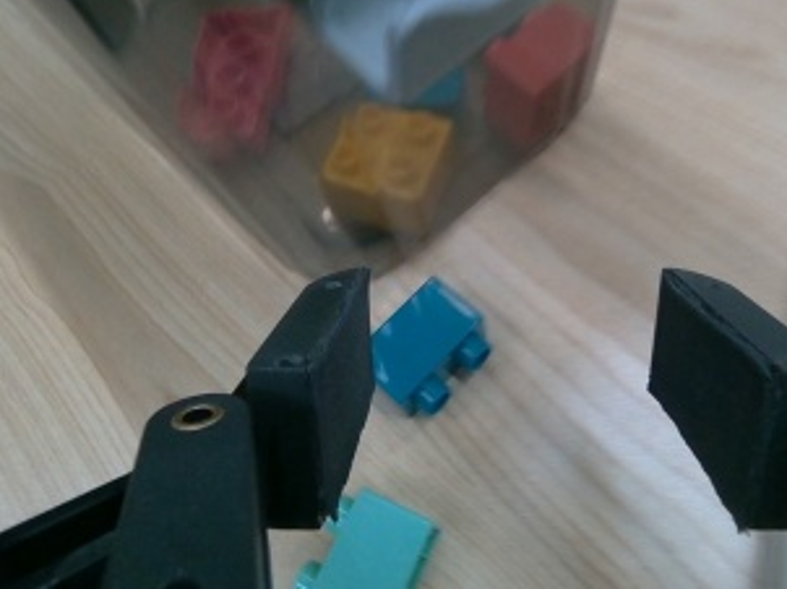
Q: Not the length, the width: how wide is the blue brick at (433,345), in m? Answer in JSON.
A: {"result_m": 0.021}
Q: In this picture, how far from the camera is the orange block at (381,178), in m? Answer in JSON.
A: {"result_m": 0.135}
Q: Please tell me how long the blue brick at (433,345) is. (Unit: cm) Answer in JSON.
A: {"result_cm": 3.1}
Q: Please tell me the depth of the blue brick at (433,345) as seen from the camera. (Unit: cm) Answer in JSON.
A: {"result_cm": 14.7}
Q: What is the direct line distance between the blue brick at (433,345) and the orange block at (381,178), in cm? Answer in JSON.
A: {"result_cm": 4.4}
